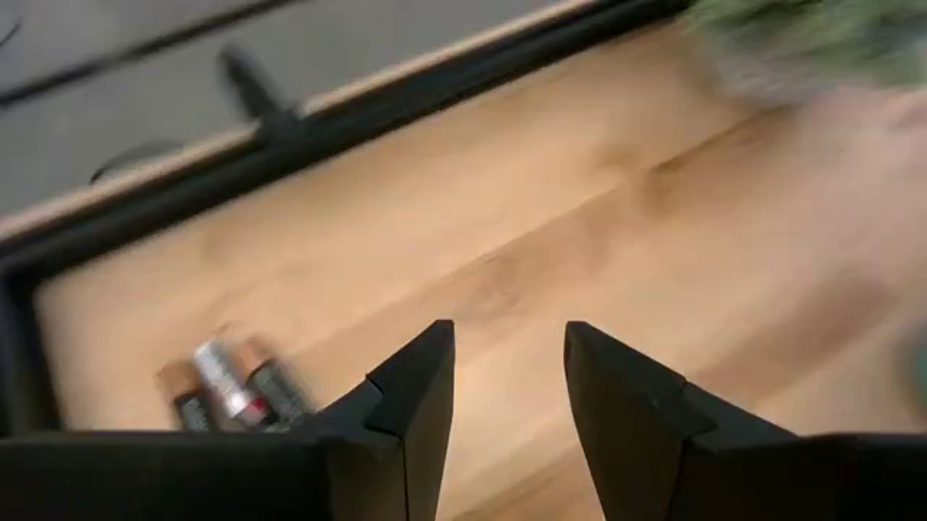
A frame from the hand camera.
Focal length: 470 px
### Relative to where the hand is now, is the silver-and-black AA battery seen at 246,407 left or right?
left

### From the camera, how far is the silver-and-black AA battery seen at 246,407?
approximately 19.6 centimetres

### How far above or below the gripper's pointing line does the silver-and-black AA battery seen at 246,407 sit in the in-hand camera?
down: 6.7 centimetres

